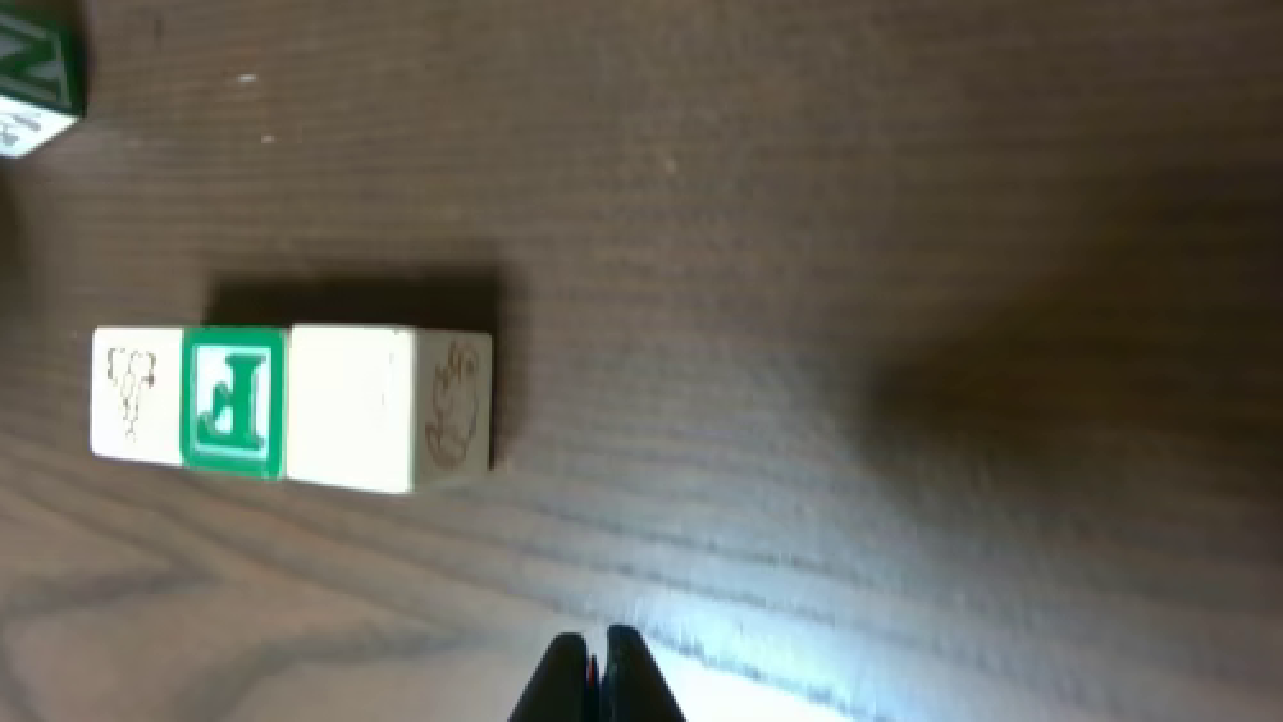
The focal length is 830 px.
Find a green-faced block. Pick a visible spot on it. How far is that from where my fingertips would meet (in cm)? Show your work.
Where the fingertips would meet: pixel (579, 701), depth ≈ 9.5 cm
Green-faced block: pixel (234, 413), depth ≈ 16.8 cm
Ahead = object depth - fingertip depth = 16.8 - 9.5 = 7.3 cm
Right of the fingertips ≈ -7.0 cm
Down from the fingertips ≈ -3.1 cm
Distance = √(ahead² + right² + down²) = √(7.3² + (-7.0)² + (-3.1)²) = 10.6 cm
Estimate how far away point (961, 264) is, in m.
0.138
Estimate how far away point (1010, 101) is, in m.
0.134
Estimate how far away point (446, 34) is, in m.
0.181
